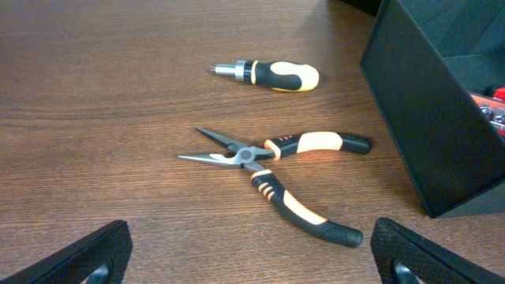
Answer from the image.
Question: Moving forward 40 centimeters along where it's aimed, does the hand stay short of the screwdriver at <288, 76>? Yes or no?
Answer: no

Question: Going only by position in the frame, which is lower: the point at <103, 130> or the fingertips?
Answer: In the frame, the fingertips appear lower than the point at <103, 130>.

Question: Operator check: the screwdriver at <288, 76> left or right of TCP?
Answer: My answer: right.

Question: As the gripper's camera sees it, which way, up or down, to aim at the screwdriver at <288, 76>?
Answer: Go up.

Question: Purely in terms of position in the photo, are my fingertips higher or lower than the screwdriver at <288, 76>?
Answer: In the photo, the fingertips appear lower than the screwdriver at <288, 76>.

